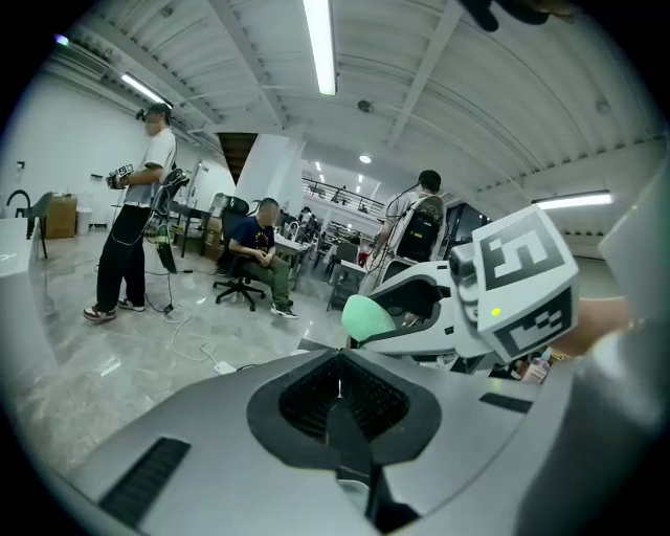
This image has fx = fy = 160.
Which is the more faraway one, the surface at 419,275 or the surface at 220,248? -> the surface at 220,248
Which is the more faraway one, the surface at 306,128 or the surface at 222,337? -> the surface at 306,128
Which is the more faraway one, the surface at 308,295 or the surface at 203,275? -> the surface at 308,295
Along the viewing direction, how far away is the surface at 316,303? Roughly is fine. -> 2.5m
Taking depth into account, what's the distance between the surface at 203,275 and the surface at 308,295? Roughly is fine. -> 1.6m
